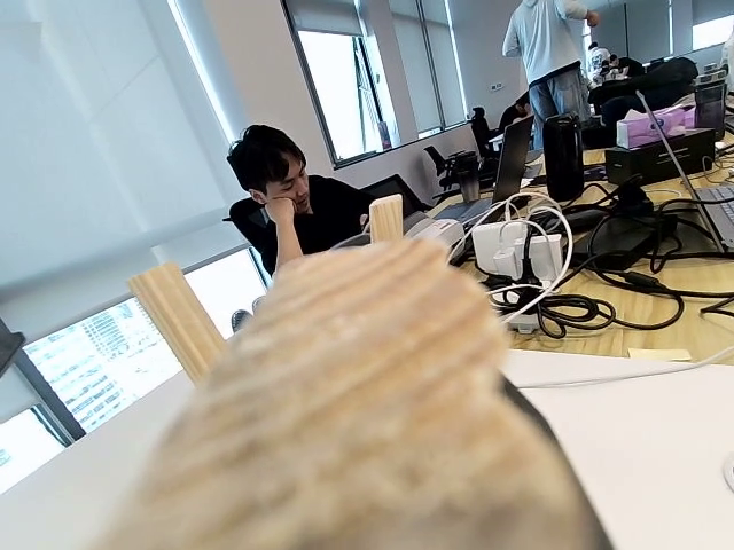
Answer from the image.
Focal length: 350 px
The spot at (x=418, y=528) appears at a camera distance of 0.2 feet.
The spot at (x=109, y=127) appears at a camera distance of 4.4 feet.
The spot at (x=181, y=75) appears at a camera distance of 5.1 feet.
